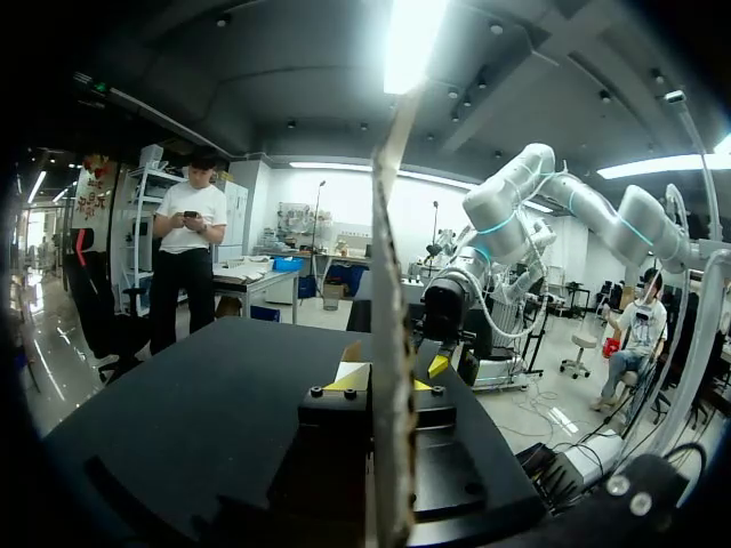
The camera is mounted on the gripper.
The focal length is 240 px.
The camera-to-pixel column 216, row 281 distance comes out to 1.18 meters.
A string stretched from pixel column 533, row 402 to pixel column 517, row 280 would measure 0.98 meters.
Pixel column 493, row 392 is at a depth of 1.59 meters.
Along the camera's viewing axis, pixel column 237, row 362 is 0.44 meters out.
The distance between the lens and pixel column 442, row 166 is 4.22 meters.
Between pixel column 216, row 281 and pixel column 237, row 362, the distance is 1.00 meters.
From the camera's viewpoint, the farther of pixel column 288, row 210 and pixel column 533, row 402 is pixel column 288, row 210.
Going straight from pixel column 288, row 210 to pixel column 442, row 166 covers 3.25 meters.
